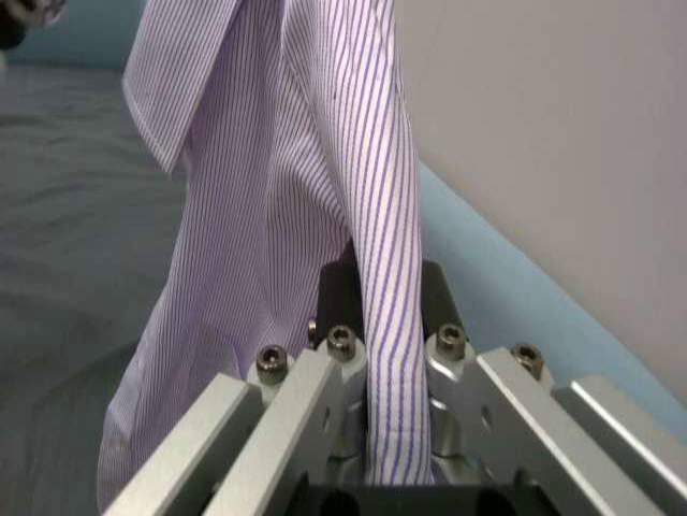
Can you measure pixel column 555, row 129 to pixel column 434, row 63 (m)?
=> approx. 0.23 m
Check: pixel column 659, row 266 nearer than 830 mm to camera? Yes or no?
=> yes
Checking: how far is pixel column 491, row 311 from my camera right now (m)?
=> approx. 0.58 m
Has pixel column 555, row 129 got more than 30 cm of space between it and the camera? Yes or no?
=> yes
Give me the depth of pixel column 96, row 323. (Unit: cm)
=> approx. 67 cm
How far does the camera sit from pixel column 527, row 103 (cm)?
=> approx. 54 cm
